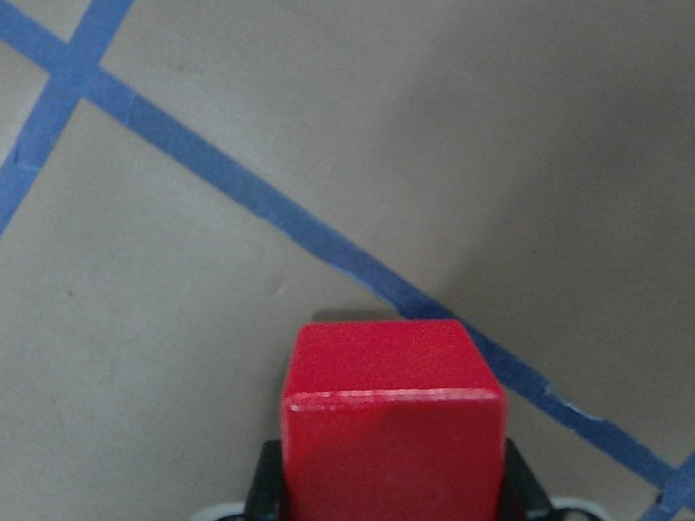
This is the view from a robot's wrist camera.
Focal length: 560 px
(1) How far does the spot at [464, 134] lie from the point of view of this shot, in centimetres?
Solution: 16.9 cm.
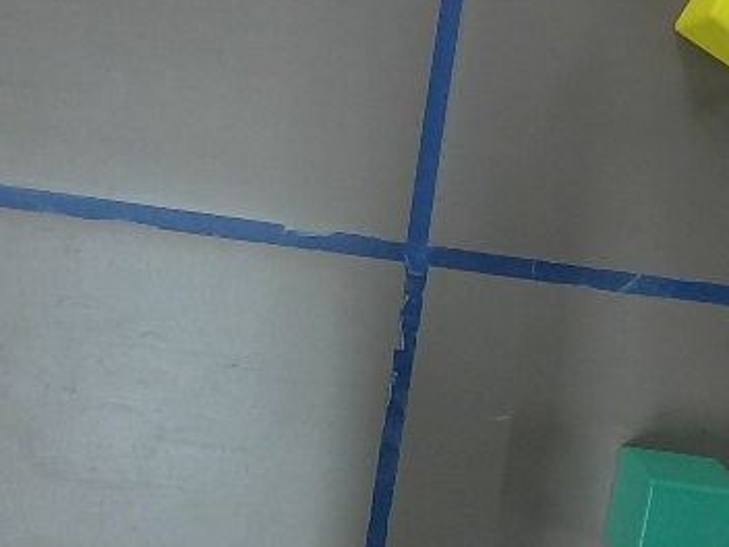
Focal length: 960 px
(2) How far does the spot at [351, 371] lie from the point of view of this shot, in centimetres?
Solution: 45.9 cm.
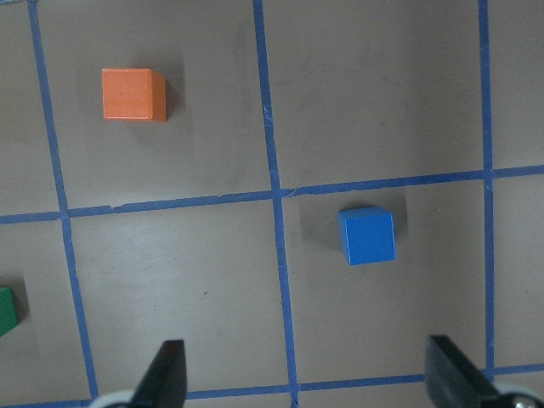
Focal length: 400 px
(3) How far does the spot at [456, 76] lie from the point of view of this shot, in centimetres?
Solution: 42.5 cm.
